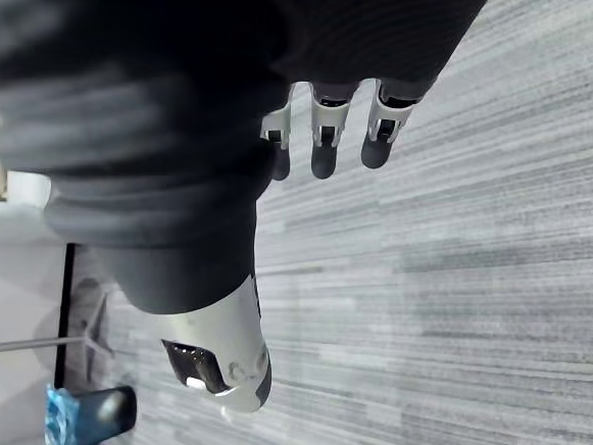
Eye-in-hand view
Operator: Tell me whether the spot at column 32, row 332 is closer to the camera than the spot at column 232, row 296. (yes/no)
Robot: No.
Operator: How do the spot at column 163, row 228 and the spot at column 103, row 404 compare, which is closer to the camera?
Robot: spot at column 163, row 228
Operator: Estimate the distance from the camera to the spot at column 330, row 135. Give it in inches.
Robot: 6.7
Operator: closest to cam between the spot at column 331, row 305 and the spot at column 134, row 444?
Robot: spot at column 331, row 305
